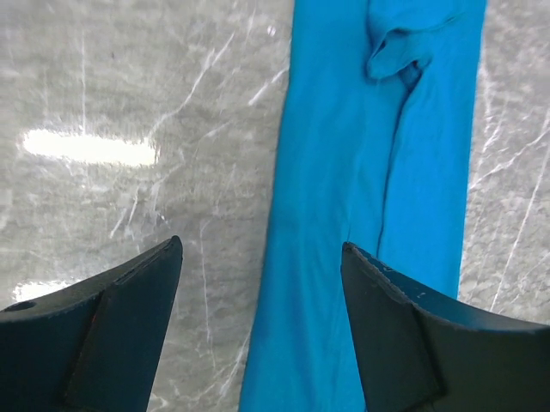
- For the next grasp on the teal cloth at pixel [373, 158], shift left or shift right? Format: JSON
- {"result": "right"}
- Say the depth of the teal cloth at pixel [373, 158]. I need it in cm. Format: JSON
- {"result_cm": 32.2}
